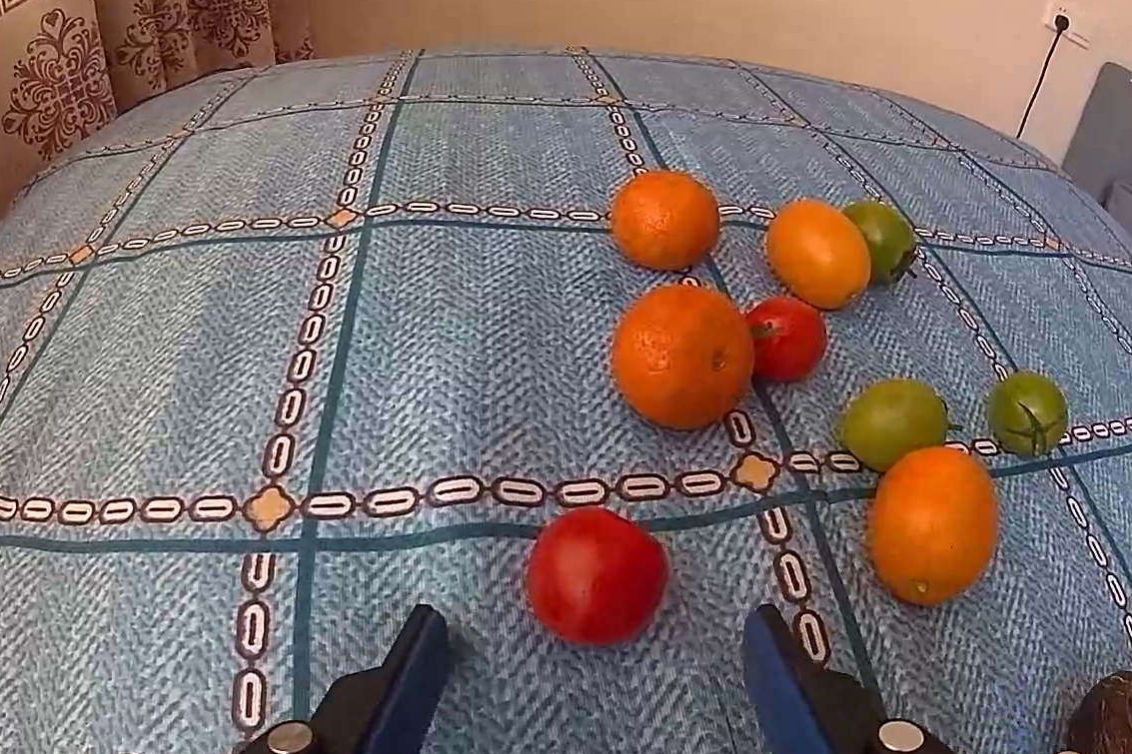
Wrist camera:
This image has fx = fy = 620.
which one is shorter in length in real life, the small red tomato at 594,573 or the larger orange at 683,348? Format: JSON
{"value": "small red tomato"}
relative to the larger orange at 683,348, is the green fruit at 899,415 left or right in the picture? Format: JSON
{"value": "right"}
Moving the small red tomato at 594,573 toward the green fruit at 899,415: is that a move to the left or to the right in this view? Format: JSON
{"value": "right"}
can you tell me if the green fruit at 899,415 is down or up from the small red tomato at 594,573 in the picture? Format: JSON
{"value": "up"}
Assuming the larger orange at 683,348 stays put, should the small red tomato at 594,573 be carried down or up in the picture to reach it? Format: JSON
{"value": "up"}
